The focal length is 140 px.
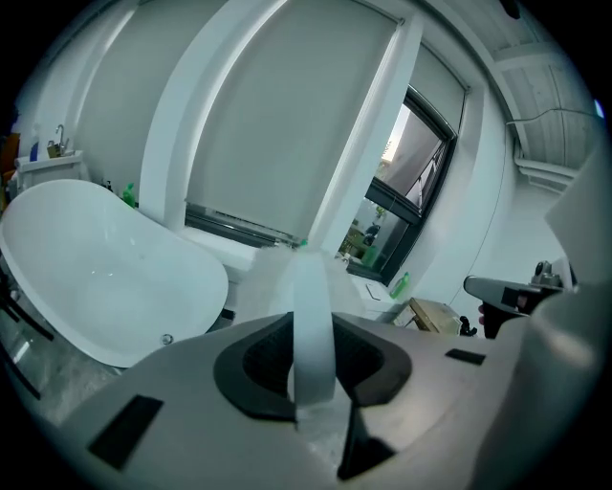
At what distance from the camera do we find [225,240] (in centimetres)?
83.6

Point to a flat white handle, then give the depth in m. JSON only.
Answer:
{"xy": [311, 330], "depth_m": 0.084}

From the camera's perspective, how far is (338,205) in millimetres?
618

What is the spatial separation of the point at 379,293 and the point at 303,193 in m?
0.897

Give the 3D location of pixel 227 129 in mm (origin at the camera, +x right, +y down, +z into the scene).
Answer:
(-402, -573, 564)

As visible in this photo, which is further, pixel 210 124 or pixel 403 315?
pixel 403 315

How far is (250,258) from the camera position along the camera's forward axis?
78.3cm

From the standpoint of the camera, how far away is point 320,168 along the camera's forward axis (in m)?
0.710

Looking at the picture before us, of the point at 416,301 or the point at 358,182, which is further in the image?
the point at 416,301

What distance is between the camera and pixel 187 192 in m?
0.653

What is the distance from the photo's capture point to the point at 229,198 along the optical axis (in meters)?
0.702

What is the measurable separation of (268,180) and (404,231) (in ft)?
3.822

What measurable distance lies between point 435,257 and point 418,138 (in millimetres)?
1159

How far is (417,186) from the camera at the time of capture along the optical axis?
1060 millimetres

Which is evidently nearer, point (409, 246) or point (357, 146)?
point (357, 146)

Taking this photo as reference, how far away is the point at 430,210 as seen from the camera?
0.927 meters

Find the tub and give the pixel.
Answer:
(96, 273)

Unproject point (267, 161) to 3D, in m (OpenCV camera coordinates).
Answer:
(-0.199, -0.413, 0.660)

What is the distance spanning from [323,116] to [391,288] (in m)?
1.330
